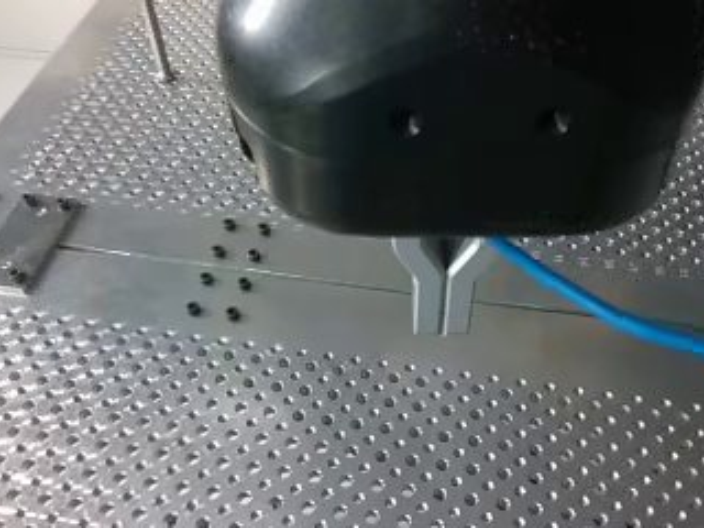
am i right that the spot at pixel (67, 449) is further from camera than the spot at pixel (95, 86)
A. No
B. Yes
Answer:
A
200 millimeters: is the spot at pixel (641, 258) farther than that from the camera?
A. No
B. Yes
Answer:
B
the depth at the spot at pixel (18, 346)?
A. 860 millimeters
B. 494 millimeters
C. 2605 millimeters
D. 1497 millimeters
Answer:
B
